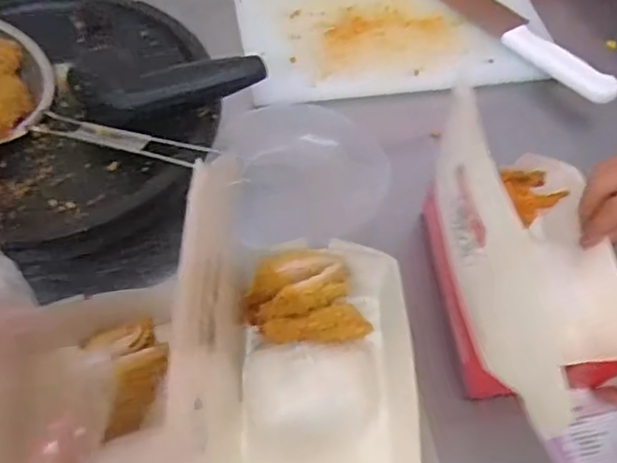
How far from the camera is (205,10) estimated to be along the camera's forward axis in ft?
2.140

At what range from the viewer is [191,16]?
64.7cm

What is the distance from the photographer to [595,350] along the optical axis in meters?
0.443

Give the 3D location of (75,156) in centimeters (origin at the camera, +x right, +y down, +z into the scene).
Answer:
(-19.5, -6.3, 50.2)

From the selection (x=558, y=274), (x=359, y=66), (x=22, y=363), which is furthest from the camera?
(x=359, y=66)

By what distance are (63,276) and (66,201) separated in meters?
0.069

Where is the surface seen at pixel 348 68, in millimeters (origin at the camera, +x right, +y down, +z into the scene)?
(42, -168, 615)

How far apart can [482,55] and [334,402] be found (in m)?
0.407

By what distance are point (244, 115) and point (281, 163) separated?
71mm

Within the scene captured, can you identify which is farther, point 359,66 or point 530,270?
point 359,66

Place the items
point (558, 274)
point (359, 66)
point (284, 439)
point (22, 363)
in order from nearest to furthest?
1. point (22, 363)
2. point (284, 439)
3. point (558, 274)
4. point (359, 66)

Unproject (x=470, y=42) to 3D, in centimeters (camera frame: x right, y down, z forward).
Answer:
(17.4, -20.2, 63.6)

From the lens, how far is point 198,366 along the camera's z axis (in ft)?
1.066

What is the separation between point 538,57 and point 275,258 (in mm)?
380

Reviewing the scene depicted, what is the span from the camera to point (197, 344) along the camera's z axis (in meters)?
0.328

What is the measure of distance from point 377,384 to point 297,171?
0.187 meters

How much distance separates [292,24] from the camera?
634mm

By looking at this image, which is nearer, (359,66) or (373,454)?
(373,454)

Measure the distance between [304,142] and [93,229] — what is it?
19.0 cm

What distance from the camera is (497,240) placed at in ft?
1.587

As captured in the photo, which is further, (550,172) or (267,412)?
(550,172)

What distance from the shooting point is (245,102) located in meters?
0.574

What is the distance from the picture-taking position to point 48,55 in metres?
0.542
